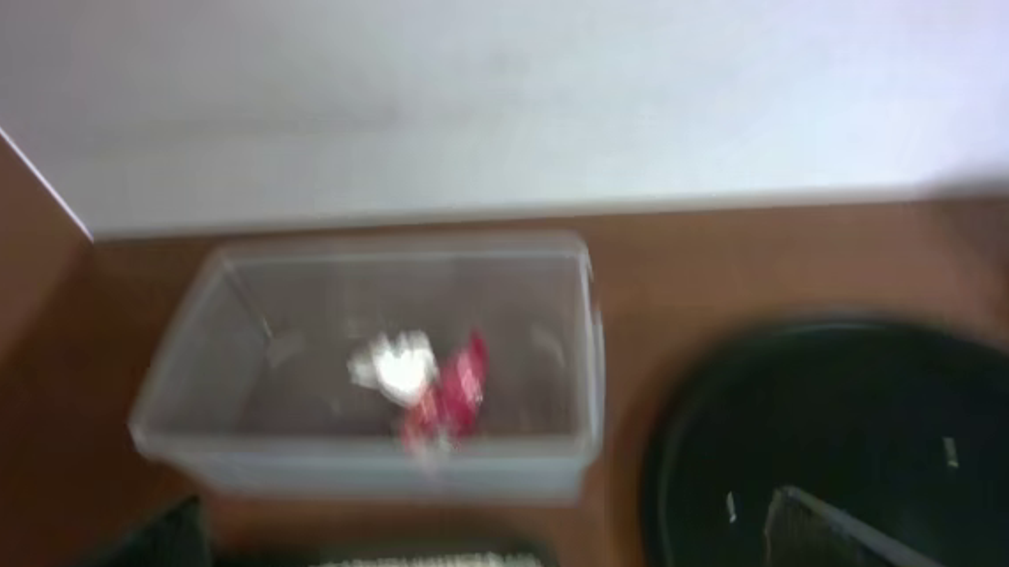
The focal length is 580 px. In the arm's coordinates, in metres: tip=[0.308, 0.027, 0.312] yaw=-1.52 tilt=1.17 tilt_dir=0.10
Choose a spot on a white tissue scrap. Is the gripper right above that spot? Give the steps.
White tissue scrap: at (393, 368)
Spot straight below the gripper: below the picture
Offset right in the picture ≈ -0.109 m
Offset up in the picture ≈ 0.240 m
Picture right, in the arm's axes = (cos(yaw), sin(yaw)) = (cos(-1.52), sin(-1.52)) = (0.051, -0.999)
Picture up, in the arm's axes = (-sin(yaw), cos(yaw)) = (0.999, 0.051)
Move = offset right × picture right + offset up × picture up = -0.109 × (0.051, -0.999) + 0.240 × (0.999, 0.051) = (0.234, 0.121) m
New position = tip + move = (0.308, 0.027) + (0.234, 0.121) = (0.542, 0.148) m
Length of the move = √(0.234² + 0.121²) = 0.263 m
Lined up (within 0.02 m)? 0.263 ≥ 0.02, so no
